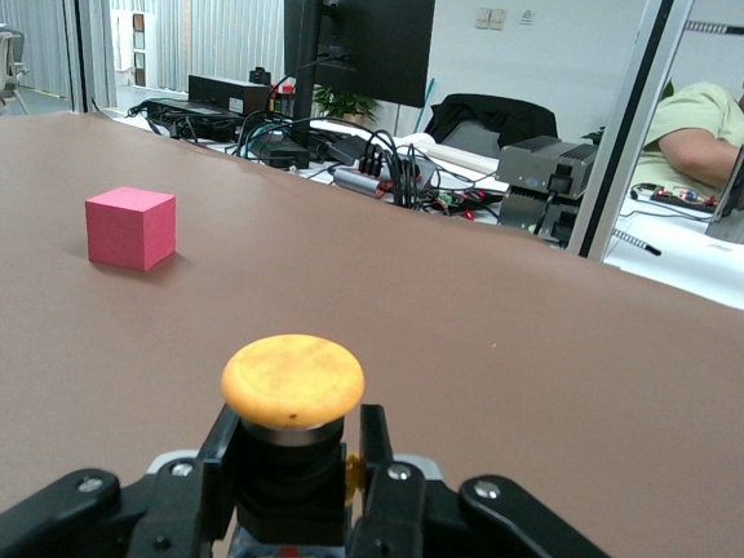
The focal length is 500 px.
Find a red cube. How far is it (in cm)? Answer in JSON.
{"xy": [131, 221], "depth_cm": 44.5}
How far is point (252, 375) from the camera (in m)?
0.13
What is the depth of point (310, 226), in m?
0.63
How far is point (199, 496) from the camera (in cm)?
10.6
